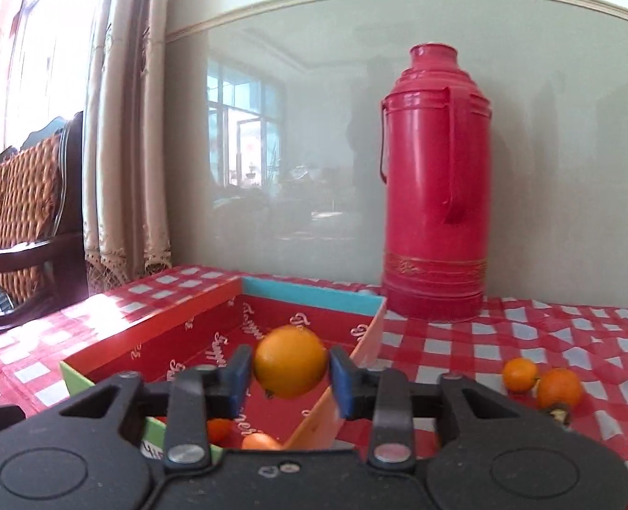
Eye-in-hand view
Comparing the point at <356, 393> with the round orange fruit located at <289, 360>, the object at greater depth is the round orange fruit located at <289, 360>.
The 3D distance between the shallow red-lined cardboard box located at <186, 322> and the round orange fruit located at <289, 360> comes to twenty-three centimetres.
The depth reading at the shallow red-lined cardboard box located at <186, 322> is thirty-one centimetres.
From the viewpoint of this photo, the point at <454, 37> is forty-seven centimetres away.
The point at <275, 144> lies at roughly sixty-three centimetres from the camera.
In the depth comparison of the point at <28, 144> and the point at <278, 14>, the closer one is the point at <278, 14>.
